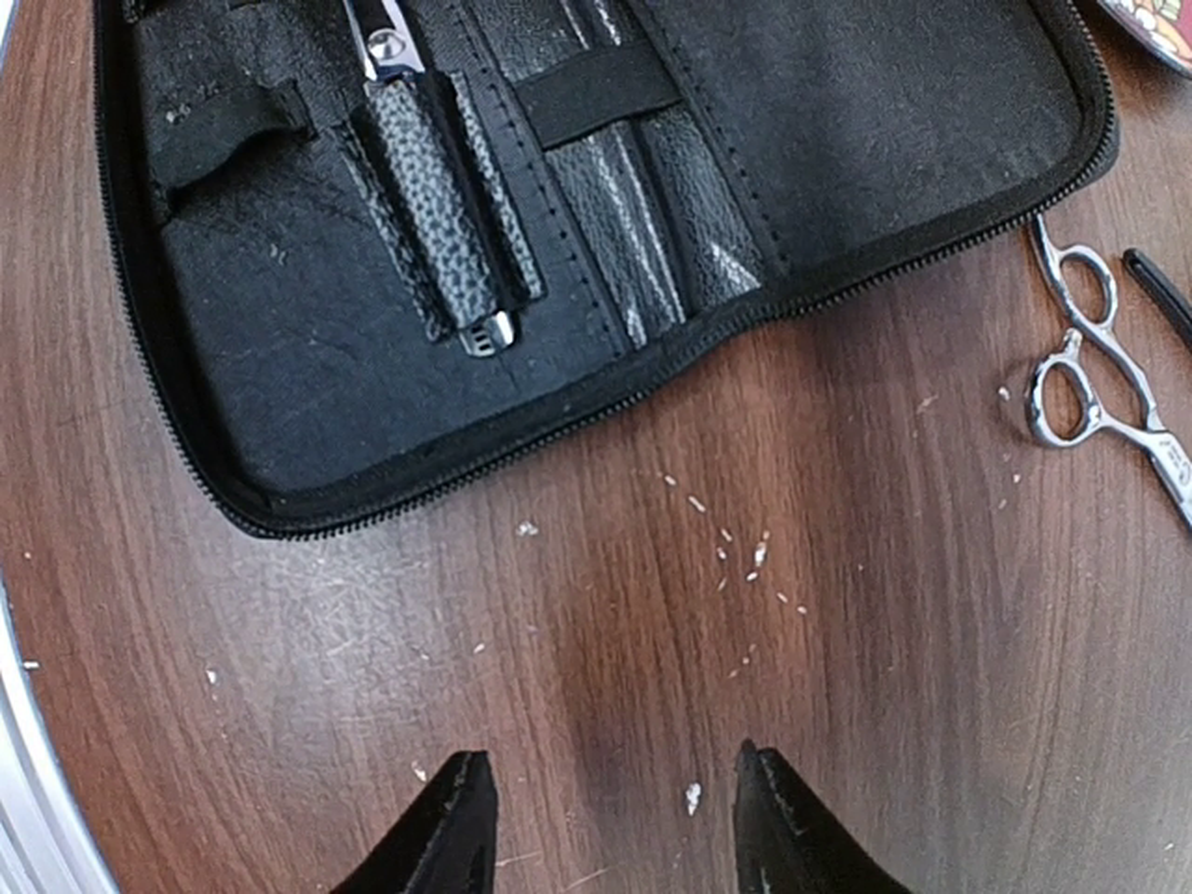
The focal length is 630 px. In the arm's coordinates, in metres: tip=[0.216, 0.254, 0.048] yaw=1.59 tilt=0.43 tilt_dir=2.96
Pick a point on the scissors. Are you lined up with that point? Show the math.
Scissors: pixel (1151, 438)
Where the gripper would land: (598, 694)
Offset right in the picture: about 0.160 m
Offset up in the picture: about 0.053 m
Picture right, in the arm's axes = (cos(yaw), sin(yaw)) = (cos(1.59), sin(1.59)) = (-0.019, 1.000)
Picture up, in the arm's axes = (-sin(yaw), cos(yaw)) = (-1.000, -0.019)
Move = offset right * picture right + offset up * picture up = 0.160 * (-0.019, 1.000) + 0.053 * (-1.000, -0.019) = (-0.056, 0.159) m
Goal = tip + move = (0.216, 0.254) + (-0.056, 0.159) = (0.160, 0.413) m
Length of the move = sqrt((-0.056)^2 + 0.159^2) = 0.169 m
Lined up (within 0.02 m)? 0.169 >= 0.02, so no
